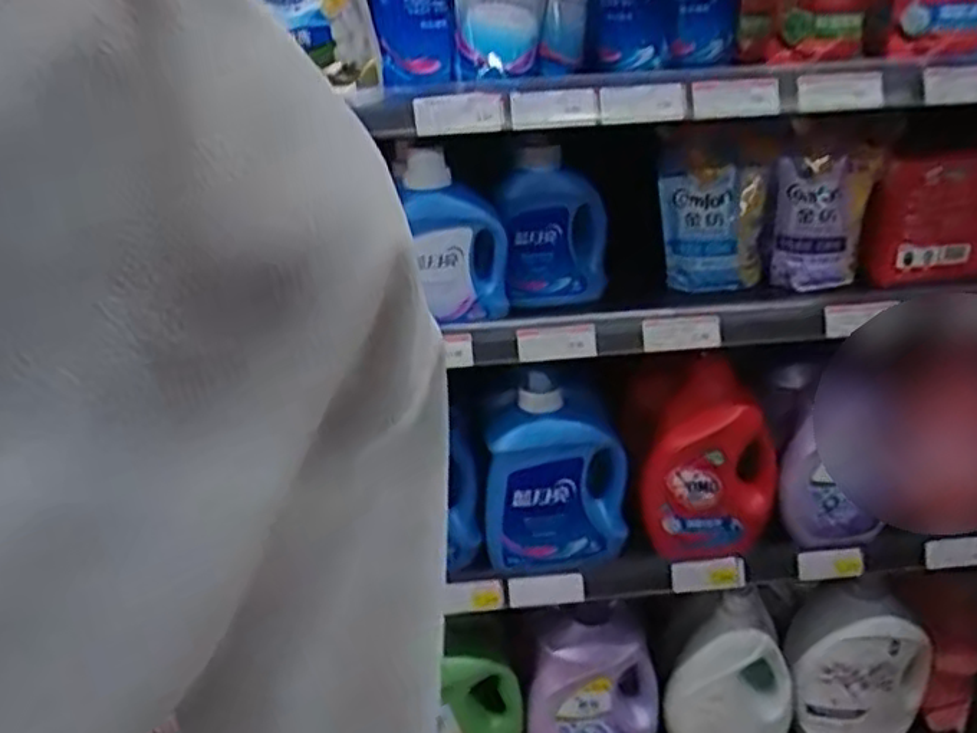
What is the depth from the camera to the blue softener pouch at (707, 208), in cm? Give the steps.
Edges: (715, 124), (714, 292)
Actual size parallel to the image plane ~ 22.0 cm
Size in the image = sqrt((715 - 714)**2 + (292 - 124)**2) = 168 px
Focal length ~ 850 px
Distance = focal length * actual size / size in the image = 850 * 22.0 / 168 = 111.3 cm
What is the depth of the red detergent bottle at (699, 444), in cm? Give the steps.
Edges: (710, 352), (710, 558)
Actual size parallel to the image plane ~ 28.4 cm
Size in the image = 558 - 352 = 206 px
Distance = focal length * actual size / size in the image = 850 * 28.4 / 206 = 117.2 cm
